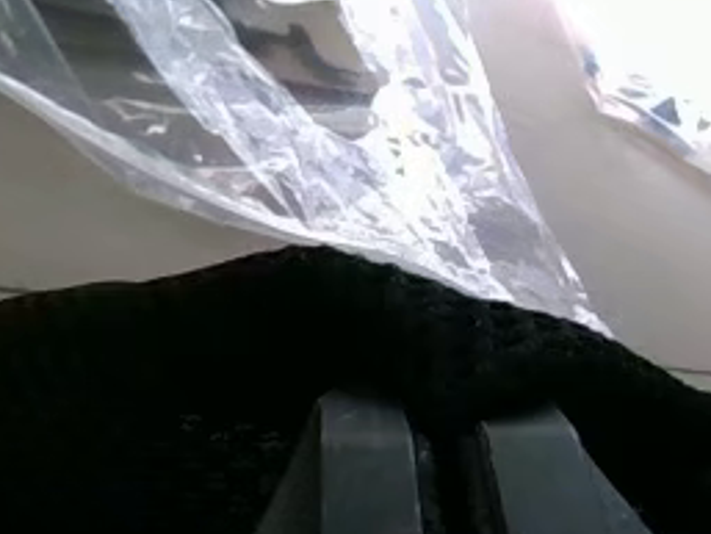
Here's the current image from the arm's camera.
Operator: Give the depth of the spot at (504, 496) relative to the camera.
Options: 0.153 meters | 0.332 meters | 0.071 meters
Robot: 0.071 meters
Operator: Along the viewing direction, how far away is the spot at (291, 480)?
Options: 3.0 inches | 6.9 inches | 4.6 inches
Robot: 3.0 inches
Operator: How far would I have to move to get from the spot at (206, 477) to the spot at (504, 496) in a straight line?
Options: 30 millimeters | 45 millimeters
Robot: 45 millimeters
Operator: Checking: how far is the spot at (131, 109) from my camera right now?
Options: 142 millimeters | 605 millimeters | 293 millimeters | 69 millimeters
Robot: 293 millimeters
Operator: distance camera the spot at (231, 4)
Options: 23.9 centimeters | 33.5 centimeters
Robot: 33.5 centimeters
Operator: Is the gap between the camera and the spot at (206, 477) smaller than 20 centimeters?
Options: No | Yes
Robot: Yes
